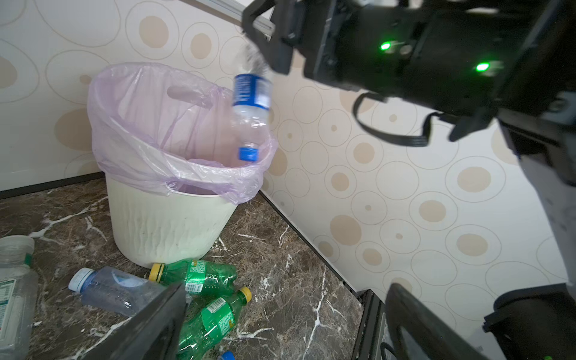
To push the round cream-white ribbed plastic bin at pixel <165, 229> off the nearer of the photo's left and right edges, which side of it do I poke, left or right?
right

If I nudge the bottle at pixel <207, 329> horizontally to decrease its separation from the gripper, does it move left or right?
right

To retreat from the round cream-white ribbed plastic bin at pixel <165, 229>, should a gripper at the image's centre head right or left in the picture?
right

